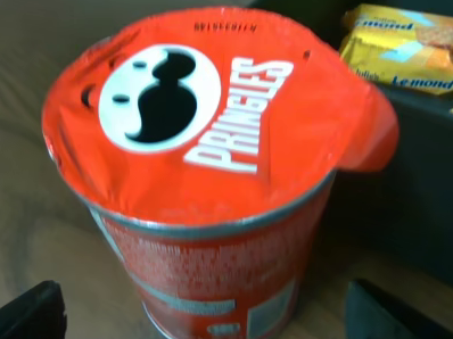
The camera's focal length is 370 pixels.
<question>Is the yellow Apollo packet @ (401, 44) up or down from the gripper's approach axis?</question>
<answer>Up</answer>
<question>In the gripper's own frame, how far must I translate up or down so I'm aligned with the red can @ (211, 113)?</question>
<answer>5.0 cm up</answer>
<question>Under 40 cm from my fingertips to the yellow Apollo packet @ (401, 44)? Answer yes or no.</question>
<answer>Yes</answer>
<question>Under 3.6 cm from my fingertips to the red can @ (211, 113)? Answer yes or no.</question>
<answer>No</answer>
